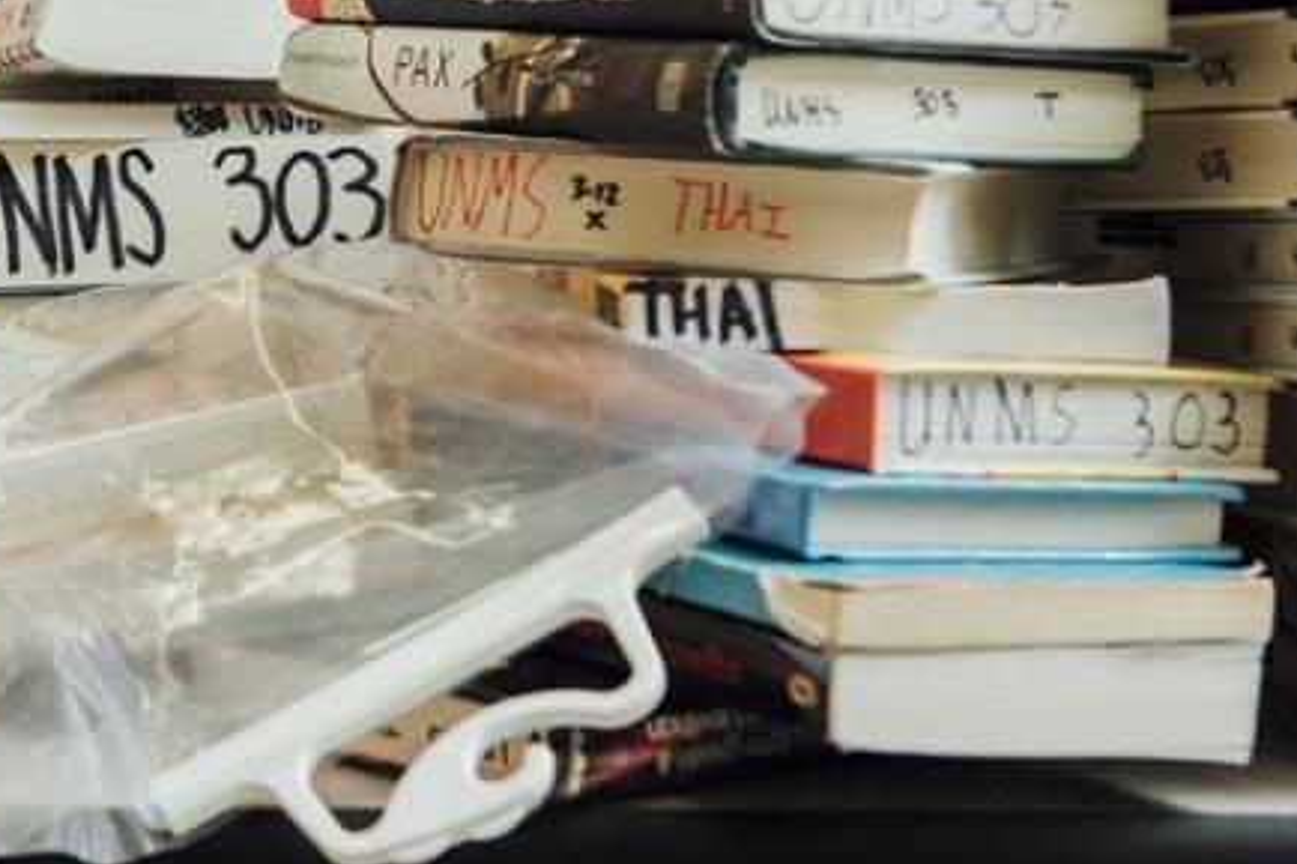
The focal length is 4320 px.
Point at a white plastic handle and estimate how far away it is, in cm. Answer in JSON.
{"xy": [437, 668], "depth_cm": 115.8}
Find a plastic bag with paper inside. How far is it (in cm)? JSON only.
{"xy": [279, 542], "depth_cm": 123.0}
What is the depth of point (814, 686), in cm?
115.8
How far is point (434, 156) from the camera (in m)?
1.31
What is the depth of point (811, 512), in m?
1.17
